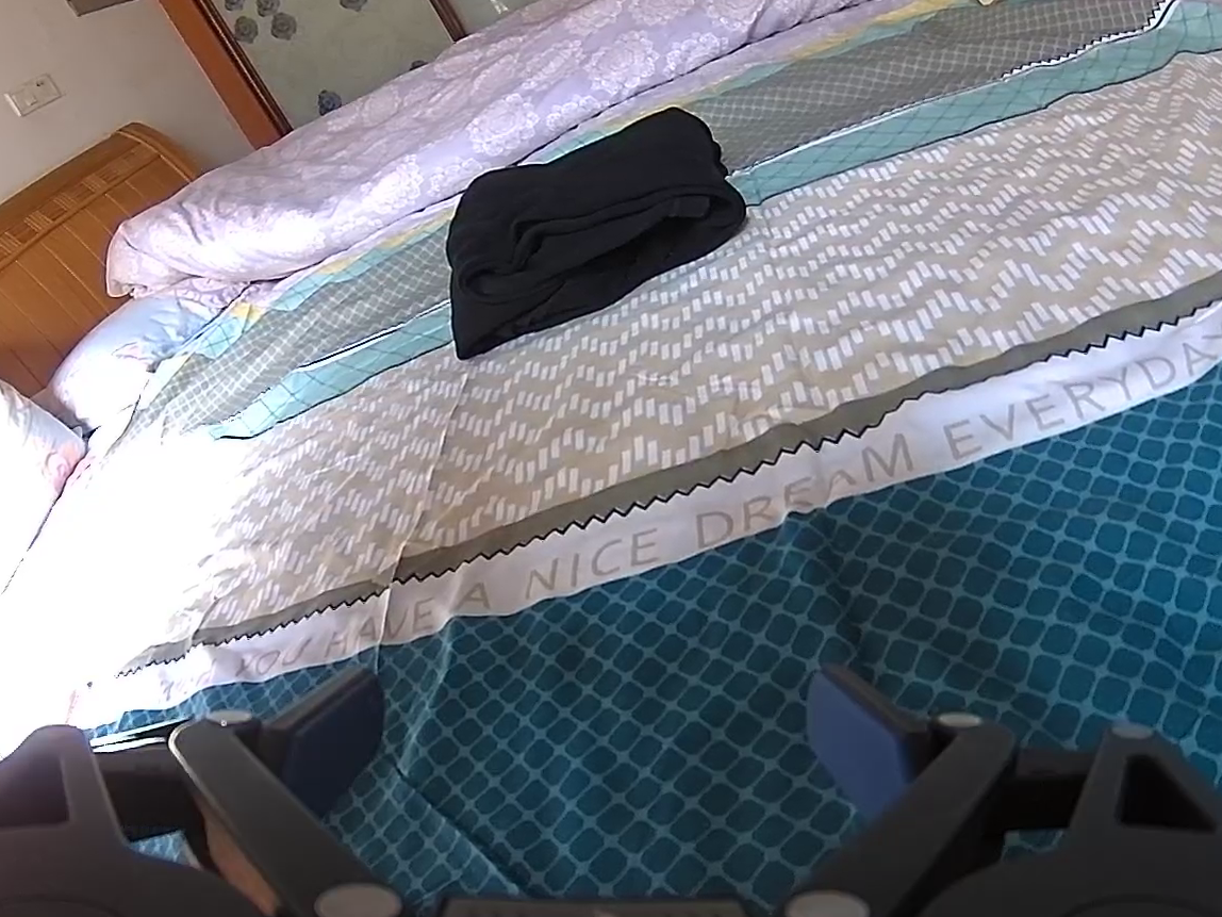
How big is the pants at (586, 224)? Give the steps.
Real size ≈ 19.3 cm
Edges: (448, 277), (728, 171)
Size in the image = √((728 − 448)² + (277 − 171)²) = 299 px
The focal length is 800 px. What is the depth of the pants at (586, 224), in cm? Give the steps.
Depth = focal length × real size ÷ size in the image = 800 × 19.3 ÷ 299 = 51.6 cm
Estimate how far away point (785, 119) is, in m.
0.607
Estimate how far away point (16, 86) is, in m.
1.323
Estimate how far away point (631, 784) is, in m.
0.225
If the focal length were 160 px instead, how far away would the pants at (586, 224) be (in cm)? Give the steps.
Depth = focal length × real size ÷ size in the image = 160 × 19.3 ÷ 299 = 10.3 cm
